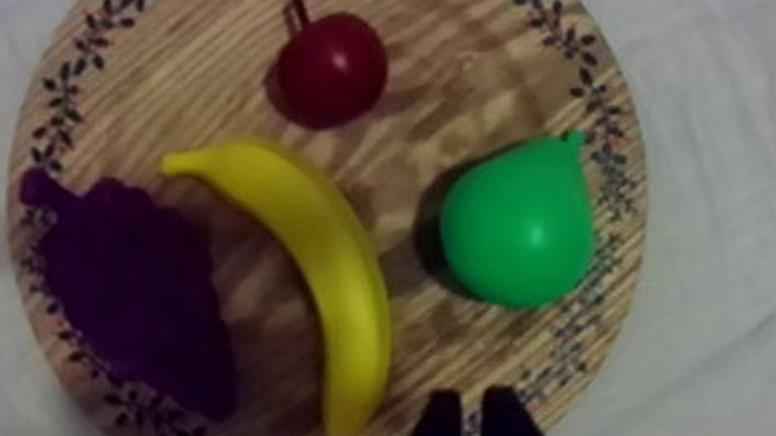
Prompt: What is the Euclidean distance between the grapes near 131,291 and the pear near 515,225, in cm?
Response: 15.9 centimetres.

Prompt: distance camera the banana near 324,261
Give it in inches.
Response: 10.5 inches.

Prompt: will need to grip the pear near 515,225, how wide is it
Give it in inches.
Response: 2.6 inches.

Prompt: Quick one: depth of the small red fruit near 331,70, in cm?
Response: 25.2 centimetres.

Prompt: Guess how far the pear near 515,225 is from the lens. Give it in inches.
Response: 10.2 inches.

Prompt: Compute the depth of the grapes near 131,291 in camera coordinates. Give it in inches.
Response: 9.1 inches.

